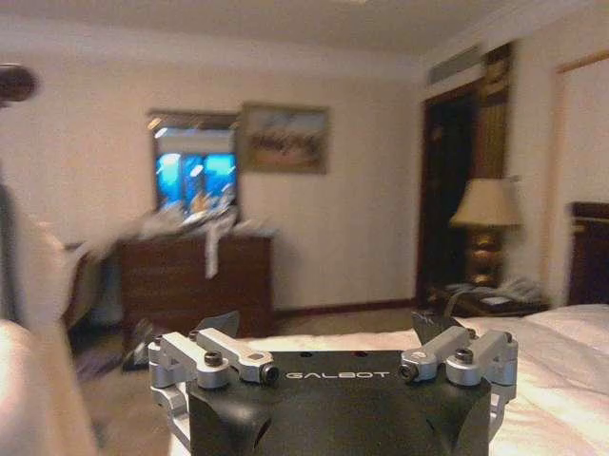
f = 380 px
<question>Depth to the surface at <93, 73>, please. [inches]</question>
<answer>119.0in</answer>
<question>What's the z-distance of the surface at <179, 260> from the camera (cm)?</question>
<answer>287.4cm</answer>
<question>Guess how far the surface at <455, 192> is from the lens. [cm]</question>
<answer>343.3cm</answer>
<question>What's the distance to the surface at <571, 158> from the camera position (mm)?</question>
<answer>2194mm</answer>
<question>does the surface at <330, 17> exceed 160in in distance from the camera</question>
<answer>no</answer>
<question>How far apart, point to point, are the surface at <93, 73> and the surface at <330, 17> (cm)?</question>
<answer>195.4cm</answer>
